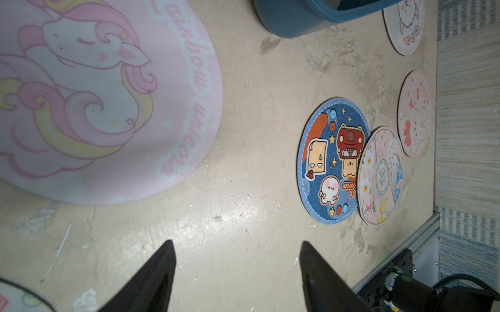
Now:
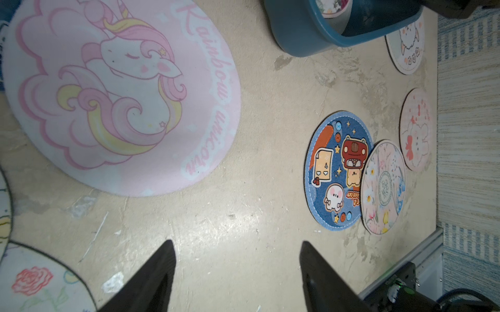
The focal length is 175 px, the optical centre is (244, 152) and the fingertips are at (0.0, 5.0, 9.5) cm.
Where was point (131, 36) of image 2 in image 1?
[83, 17]
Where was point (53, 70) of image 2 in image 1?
out of view
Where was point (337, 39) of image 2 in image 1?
[331, 14]
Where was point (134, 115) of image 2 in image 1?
[94, 112]
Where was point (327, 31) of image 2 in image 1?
[319, 6]
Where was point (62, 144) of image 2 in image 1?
[4, 150]
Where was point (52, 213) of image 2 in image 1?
[2, 231]
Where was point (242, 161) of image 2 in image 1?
[227, 158]
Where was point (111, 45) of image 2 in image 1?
[57, 28]
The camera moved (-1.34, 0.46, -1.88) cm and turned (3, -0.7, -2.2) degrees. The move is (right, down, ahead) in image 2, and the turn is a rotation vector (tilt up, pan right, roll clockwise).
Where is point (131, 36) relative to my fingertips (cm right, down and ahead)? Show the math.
In image 1: (83, 17)
Lens distortion: small
Without the rotation = (83, 17) rotated by (-3, 0.7, 2.2) degrees = (98, 27)
Disparity in x = 98 - 131 = -33 px
Pixels from centre = 98 - 244 = -146 px
Depth = (focal length * move right - pixels from centre * move ahead) / disparity = (175 * (-1.34) - (-146) * (-1.88)) / (-33) = (-234.5 - 274.48) / (-33) = -508.98 / (-33) = 15.4 cm
Right of the camera: about -9.9 cm
Down from the camera: about -9.6 cm
From the fingertips = (right, down, depth) - fingertips = (-9.9, -9.6, 15.4) - (0.0, 5.0, 9.5) = (-9.9, -14.6, 5.9) cm
Would closing now pinch that exact spot? no
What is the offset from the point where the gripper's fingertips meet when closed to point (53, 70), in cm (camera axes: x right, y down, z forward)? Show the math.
In image 1: out of view, so can't triangulate
Estimated depth: about 12.5 cm
Right of the camera: about -13.7 cm
Down from the camera: about -5.5 cm
From the fingertips = (right, down, depth) - fingertips = (-13.7, -5.5, 12.5) - (0.0, 5.0, 9.5) = (-13.7, -10.5, 3.0) cm
Would closing now pinch that exact spot? no
